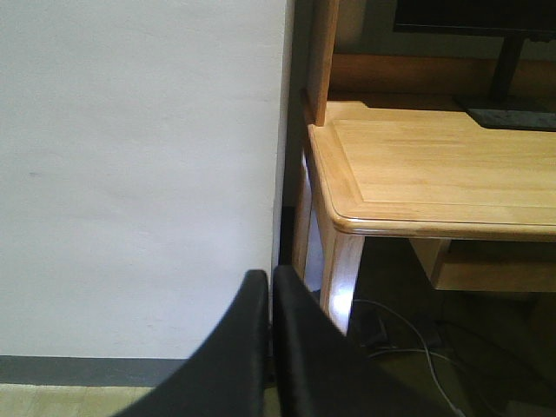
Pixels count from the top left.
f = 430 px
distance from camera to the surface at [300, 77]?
Its depth is about 93.4 cm.

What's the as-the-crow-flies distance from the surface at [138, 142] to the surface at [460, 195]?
Around 53.2 cm.

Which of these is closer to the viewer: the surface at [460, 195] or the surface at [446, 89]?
The surface at [460, 195], by the look of it.

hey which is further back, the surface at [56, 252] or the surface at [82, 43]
That would be the surface at [56, 252].

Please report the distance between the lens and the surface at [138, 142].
About 77.0 cm from the camera.

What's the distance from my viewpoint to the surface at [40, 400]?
It's roughly 101.9 cm from the lens.

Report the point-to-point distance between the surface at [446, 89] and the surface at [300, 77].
Looks like 32.3 cm.

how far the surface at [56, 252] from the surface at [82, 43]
Somewhere around 43.9 cm.

